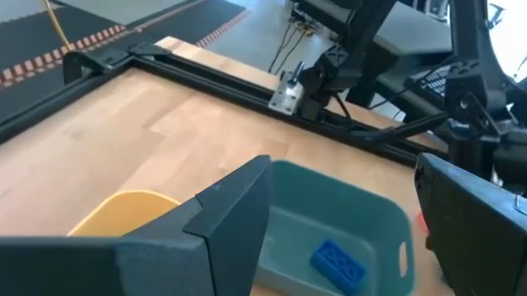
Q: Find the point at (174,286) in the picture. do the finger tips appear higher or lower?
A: higher
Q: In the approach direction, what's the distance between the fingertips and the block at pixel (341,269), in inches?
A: 8.6 inches
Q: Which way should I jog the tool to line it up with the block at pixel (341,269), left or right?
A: right
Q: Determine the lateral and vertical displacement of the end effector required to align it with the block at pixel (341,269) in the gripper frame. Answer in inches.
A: 1.0 inches right / 10.2 inches down
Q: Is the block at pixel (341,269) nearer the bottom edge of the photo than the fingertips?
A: yes
